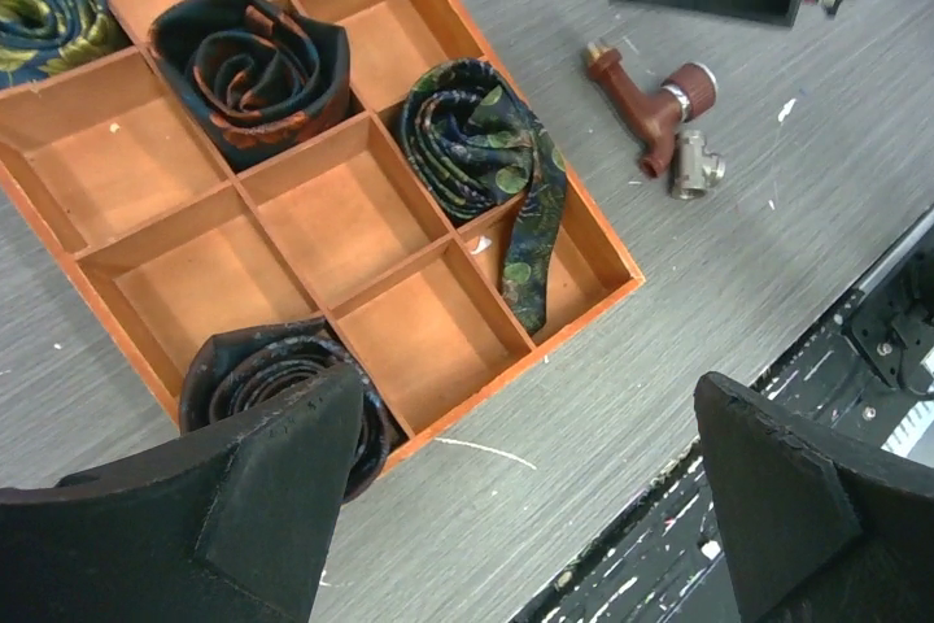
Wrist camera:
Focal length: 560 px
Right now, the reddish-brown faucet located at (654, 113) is 12.4 in from the gripper tips.
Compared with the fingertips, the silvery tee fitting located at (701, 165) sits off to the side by 4.9 in right.
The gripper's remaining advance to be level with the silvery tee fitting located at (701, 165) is 10.5 in.
